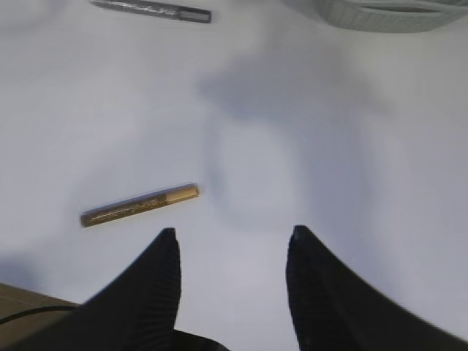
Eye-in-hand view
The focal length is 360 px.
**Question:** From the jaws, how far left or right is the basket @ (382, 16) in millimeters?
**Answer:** right: 129

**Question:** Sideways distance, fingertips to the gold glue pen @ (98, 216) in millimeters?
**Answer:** left: 137

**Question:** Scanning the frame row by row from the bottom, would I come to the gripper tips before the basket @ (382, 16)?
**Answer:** yes

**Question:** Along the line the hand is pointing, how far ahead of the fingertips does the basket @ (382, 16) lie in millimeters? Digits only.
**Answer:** 219

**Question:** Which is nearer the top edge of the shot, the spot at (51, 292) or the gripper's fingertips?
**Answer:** the gripper's fingertips

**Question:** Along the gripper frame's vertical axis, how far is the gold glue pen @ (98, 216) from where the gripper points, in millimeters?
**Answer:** down: 137

